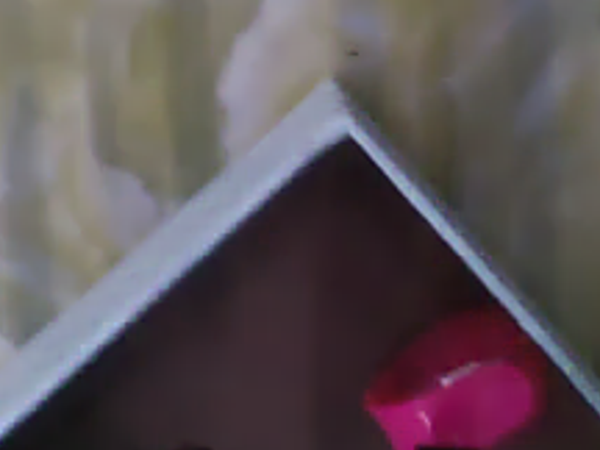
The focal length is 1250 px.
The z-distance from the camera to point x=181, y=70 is 285 mm.
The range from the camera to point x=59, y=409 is 304 mm.
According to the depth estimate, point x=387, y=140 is 286 mm from the camera.
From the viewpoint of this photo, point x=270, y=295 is 298 mm away.
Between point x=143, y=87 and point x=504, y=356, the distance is 101 mm.
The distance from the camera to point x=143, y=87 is 286 mm.
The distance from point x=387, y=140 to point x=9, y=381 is 99 mm.
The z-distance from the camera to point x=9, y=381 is 280 mm.
